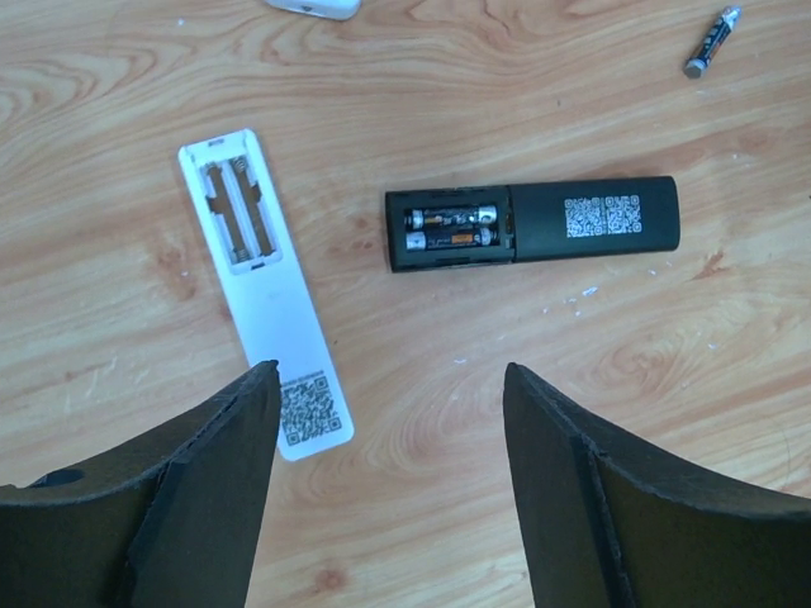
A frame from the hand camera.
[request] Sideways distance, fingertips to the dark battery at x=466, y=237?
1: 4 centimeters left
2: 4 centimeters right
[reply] 2
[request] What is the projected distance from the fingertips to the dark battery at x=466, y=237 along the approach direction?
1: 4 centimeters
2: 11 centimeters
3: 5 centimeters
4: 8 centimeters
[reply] 2
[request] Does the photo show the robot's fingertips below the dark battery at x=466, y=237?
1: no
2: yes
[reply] 2
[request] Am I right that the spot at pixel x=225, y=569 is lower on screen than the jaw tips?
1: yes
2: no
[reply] 1
